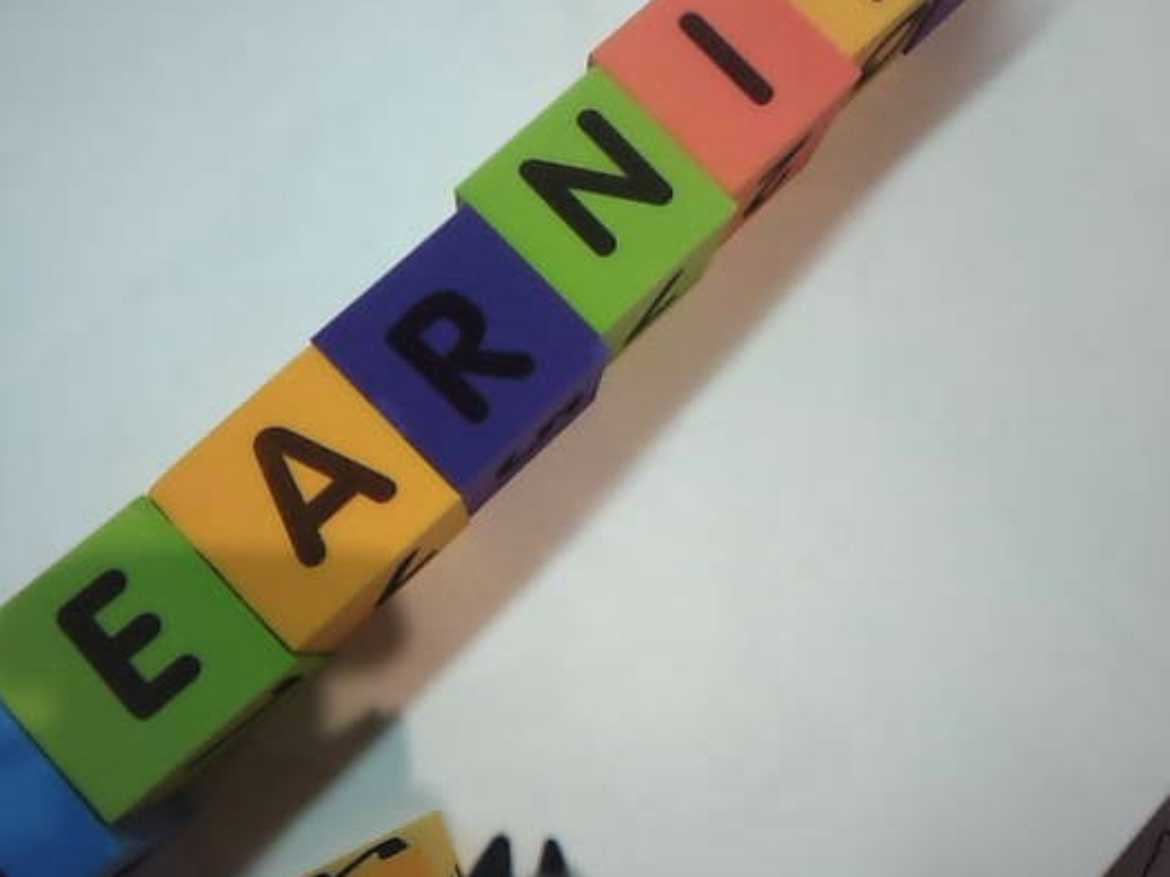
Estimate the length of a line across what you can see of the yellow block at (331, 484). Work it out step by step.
True size ≈ 4.4 cm
Endpoints: (229, 580), (391, 429)
Size in the image = √((391 − 229)² + (580 − 429)²) = 221 px
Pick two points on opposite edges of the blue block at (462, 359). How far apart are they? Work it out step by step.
True size ≈ 4.5 cm
Endpoints: (395, 423), (546, 282)
Size in the image = √((546 − 395)² + (423 − 282)²) = 207 px
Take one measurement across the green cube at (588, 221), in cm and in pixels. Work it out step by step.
True size ≈ 4.4 cm
Endpoints: (540, 270), (672, 138)
Size in the image = √((672 − 540)² + (270 − 138)²) = 187 px
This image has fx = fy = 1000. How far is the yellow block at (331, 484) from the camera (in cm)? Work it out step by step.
Distance from the camera = focal length × true size ÷ size in the image = 1000 × 4.4 ÷ 221 = 19.9 cm
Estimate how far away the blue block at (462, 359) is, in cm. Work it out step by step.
Distance from the camera = focal length × true size ÷ size in the image = 1000 × 4.5 ÷ 207 = 21.7 cm
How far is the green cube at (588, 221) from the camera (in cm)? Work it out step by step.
Distance from the camera = focal length × true size ÷ size in the image = 1000 × 4.4 ÷ 187 = 23.5 cm
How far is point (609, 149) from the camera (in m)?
0.228
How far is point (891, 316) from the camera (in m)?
0.306
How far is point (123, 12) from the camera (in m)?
0.294
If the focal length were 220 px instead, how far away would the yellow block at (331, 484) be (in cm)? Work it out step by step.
Distance from the camera = focal length × true size ÷ size in the image = 220 × 4.4 ÷ 221 = 4.4 cm
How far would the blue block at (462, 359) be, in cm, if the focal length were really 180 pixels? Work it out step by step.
Distance from the camera = focal length × true size ÷ size in the image = 180 × 4.5 ÷ 207 = 3.9 cm
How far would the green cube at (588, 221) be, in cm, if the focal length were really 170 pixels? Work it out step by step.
Distance from the camera = focal length × true size ÷ size in the image = 170 × 4.4 ÷ 187 = 4.0 cm
